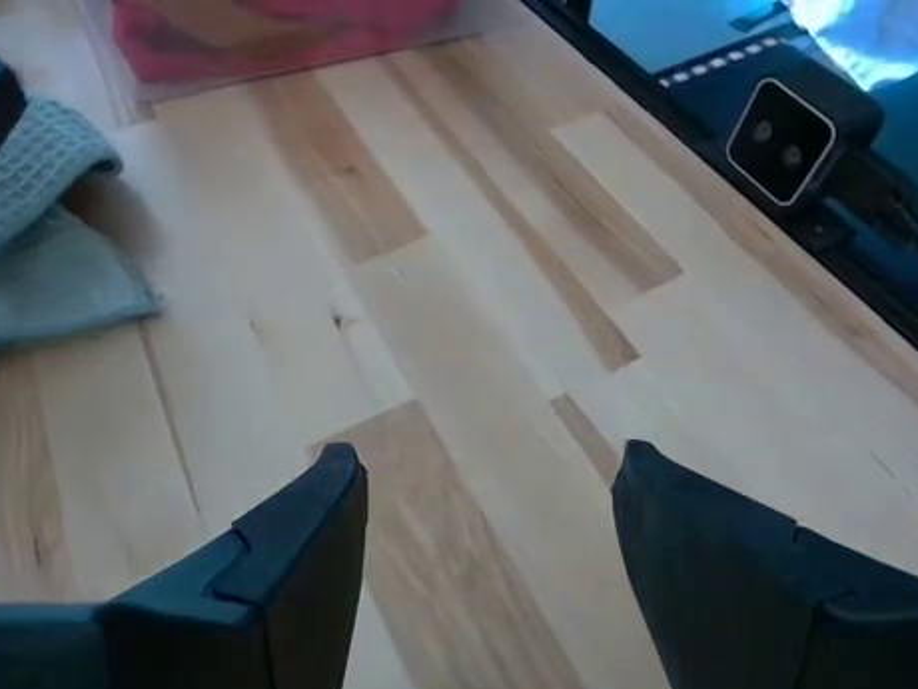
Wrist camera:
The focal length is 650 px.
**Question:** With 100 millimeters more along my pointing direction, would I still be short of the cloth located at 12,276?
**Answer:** yep

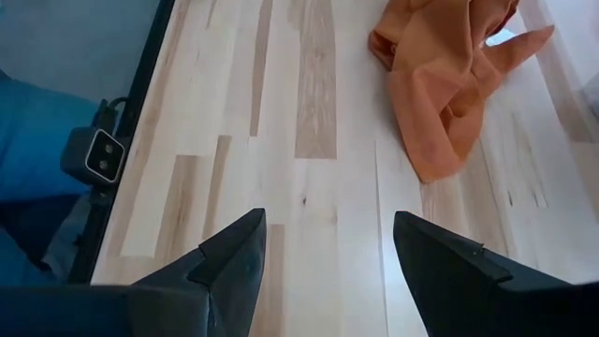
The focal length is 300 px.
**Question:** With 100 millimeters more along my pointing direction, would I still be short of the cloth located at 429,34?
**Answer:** yep

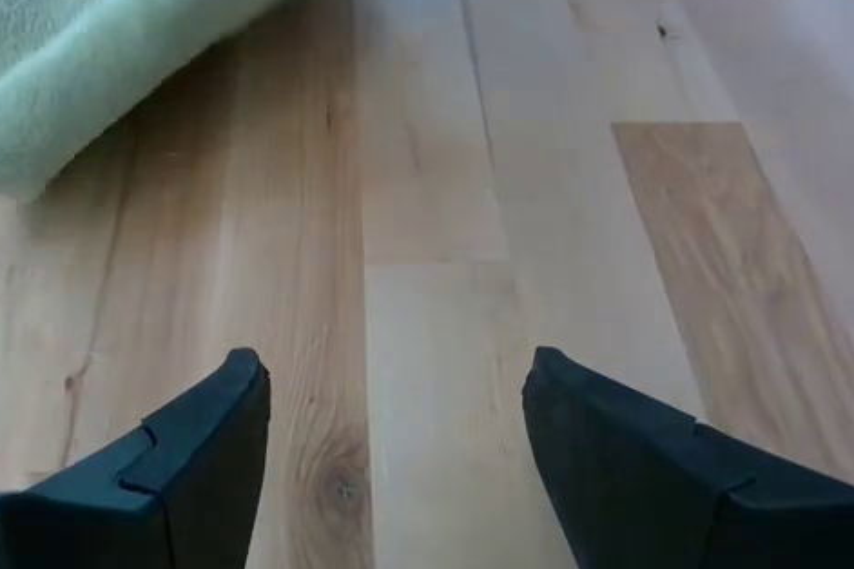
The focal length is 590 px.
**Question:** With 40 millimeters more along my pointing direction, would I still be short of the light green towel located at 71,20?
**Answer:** yep

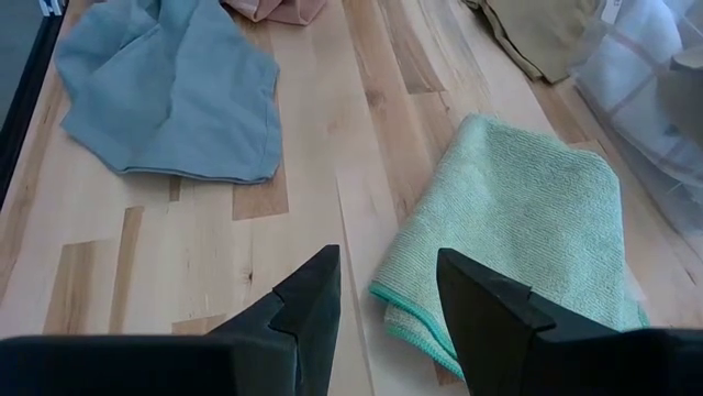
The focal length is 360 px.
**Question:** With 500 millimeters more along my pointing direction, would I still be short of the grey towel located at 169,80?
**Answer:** nope

